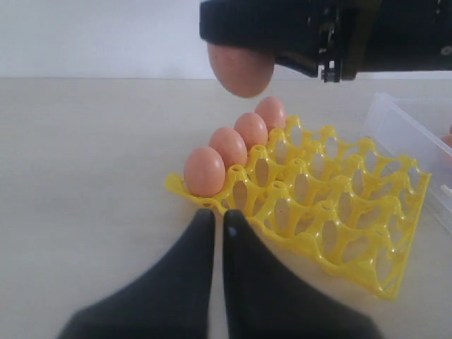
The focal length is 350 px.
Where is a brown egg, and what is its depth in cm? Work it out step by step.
Pixel: (250, 126)
Endpoints: (243, 115), (261, 144)
Size in pixels = sqrt((261 - 243)^2 + (144 - 115)^2) = 34 px
Actual size ≈ 3.3 cm
Depth = focal length * actual size / size in pixels = 350 * 3.3 / 34 = 34.0 cm
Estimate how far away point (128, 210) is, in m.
0.31
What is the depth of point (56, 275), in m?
0.25
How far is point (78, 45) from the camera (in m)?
0.53
